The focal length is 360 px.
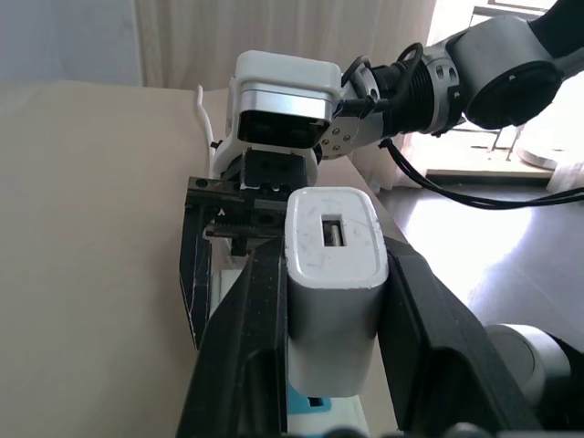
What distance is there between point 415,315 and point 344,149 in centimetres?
23.6

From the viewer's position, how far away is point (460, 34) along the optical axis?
26.9 centimetres

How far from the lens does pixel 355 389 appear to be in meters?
0.10

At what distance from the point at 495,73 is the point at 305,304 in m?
0.24

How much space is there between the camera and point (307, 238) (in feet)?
0.27

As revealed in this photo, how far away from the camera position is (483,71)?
0.815 ft

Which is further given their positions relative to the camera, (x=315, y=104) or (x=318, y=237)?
(x=315, y=104)

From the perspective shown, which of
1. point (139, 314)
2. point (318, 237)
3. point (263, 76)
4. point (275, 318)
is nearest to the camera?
point (275, 318)

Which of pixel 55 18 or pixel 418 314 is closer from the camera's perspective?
pixel 418 314

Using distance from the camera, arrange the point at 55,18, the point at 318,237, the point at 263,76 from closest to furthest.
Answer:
the point at 318,237, the point at 263,76, the point at 55,18

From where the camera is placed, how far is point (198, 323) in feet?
0.49

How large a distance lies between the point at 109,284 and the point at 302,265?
0.18 m

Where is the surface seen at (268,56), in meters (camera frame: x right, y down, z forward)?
(-0.010, -0.067, 0.144)

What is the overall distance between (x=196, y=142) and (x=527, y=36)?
32.2cm

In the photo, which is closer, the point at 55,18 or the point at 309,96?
the point at 309,96

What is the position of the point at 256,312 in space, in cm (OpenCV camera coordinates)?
(-0.6, 1.6, 6.4)

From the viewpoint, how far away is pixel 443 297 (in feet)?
0.22

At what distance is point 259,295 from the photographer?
68 mm

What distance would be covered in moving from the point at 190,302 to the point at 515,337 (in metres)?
0.31

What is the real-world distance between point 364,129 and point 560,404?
28.5 cm

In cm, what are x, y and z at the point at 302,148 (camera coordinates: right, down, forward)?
(0.5, -3.8, 18.5)

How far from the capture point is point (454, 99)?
26.1cm

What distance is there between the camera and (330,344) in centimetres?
8.5
